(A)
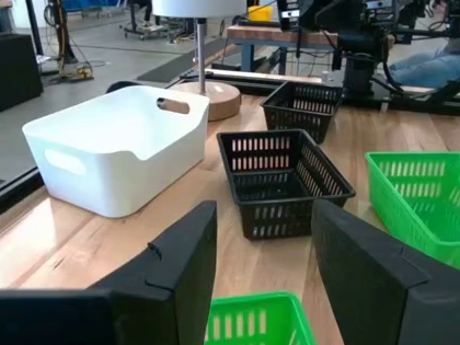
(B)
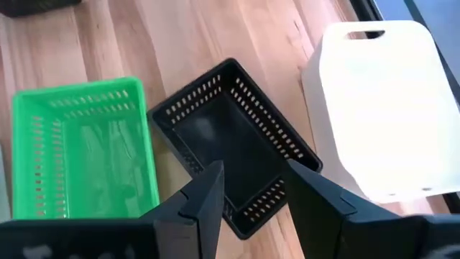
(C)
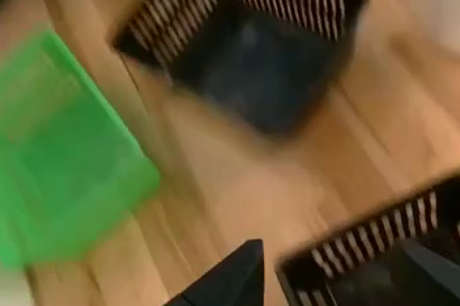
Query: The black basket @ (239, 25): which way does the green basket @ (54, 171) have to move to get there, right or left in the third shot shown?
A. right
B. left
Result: A
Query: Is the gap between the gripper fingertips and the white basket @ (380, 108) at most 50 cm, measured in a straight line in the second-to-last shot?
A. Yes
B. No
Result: A
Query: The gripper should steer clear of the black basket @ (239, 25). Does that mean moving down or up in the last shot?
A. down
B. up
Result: A
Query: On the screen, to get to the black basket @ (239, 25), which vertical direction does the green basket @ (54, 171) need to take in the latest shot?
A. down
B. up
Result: B
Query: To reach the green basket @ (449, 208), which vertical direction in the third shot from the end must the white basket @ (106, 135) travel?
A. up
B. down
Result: B
